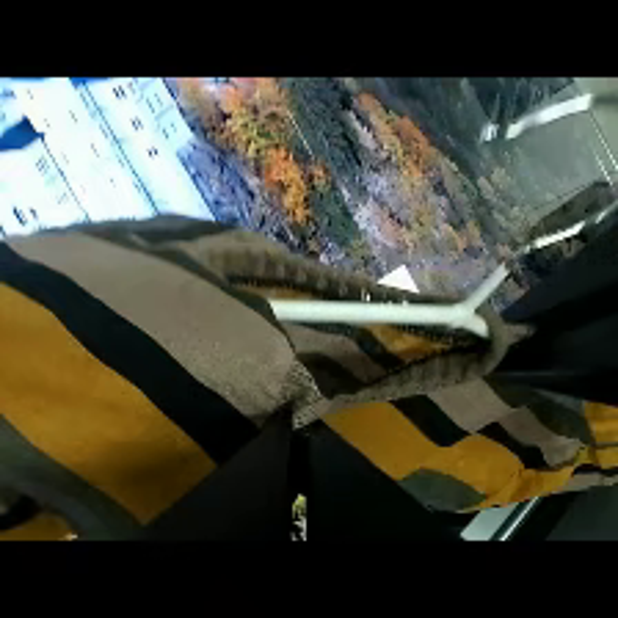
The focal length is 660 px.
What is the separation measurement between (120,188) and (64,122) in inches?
2.16

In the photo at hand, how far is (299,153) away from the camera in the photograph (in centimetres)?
55.5

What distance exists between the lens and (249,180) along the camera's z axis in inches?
20.52

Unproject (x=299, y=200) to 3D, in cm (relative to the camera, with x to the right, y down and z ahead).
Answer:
(0.9, -9.9, 54.6)

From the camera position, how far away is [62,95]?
0.444 meters

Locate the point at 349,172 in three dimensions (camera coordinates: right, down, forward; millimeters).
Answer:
(53, -130, 583)

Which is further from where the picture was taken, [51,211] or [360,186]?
[360,186]

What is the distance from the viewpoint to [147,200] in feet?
1.526

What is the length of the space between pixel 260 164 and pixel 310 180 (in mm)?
49

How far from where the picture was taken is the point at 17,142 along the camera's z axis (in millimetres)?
421

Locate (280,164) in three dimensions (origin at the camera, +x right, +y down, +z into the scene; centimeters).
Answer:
(-0.7, -12.8, 54.2)

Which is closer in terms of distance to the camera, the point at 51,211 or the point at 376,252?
the point at 51,211

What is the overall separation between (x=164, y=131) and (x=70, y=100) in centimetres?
6.8

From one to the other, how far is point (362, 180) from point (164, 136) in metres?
0.190

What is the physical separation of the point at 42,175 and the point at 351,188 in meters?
0.265

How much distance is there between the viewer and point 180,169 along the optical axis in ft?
1.595

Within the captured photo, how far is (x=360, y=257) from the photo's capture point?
22.51 inches

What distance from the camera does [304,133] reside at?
0.563 meters

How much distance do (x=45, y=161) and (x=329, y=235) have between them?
9.20 inches

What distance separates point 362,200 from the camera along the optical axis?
0.586 m
